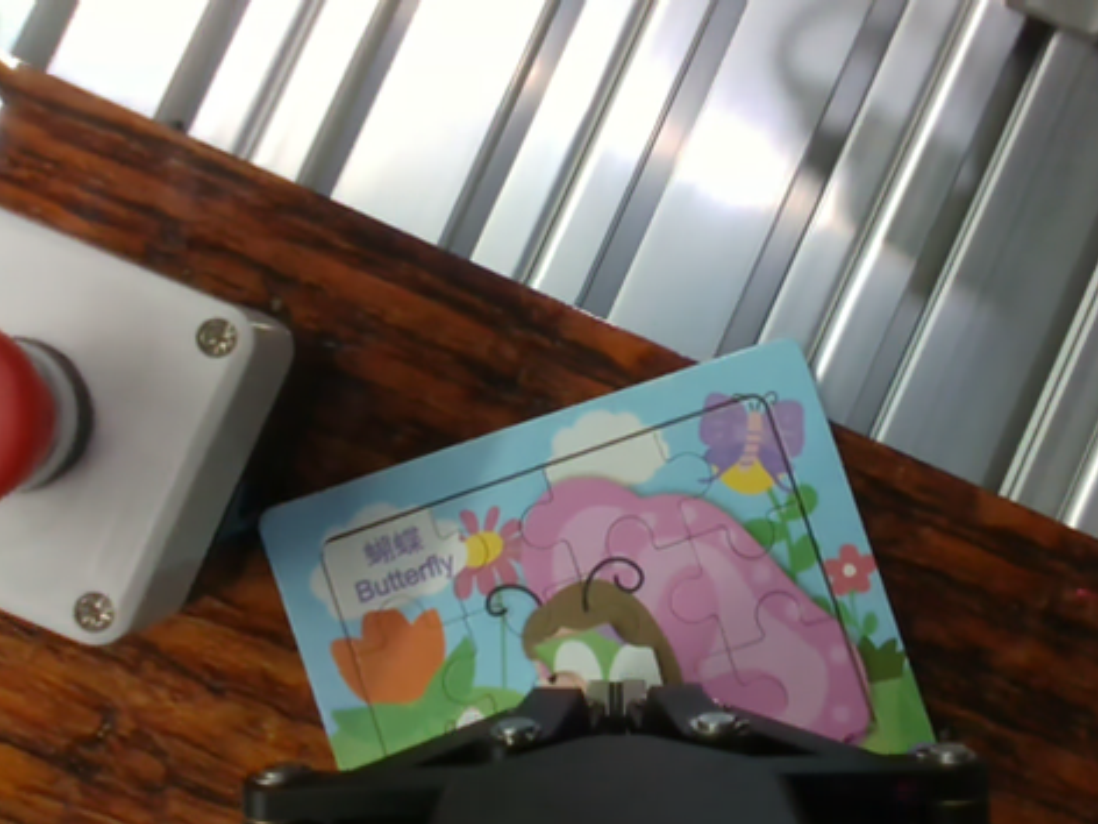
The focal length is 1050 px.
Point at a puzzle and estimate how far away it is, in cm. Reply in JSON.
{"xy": [624, 543], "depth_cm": 27.3}
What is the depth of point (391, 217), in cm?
27.9
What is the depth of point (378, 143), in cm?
27.9
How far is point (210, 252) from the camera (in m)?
0.27
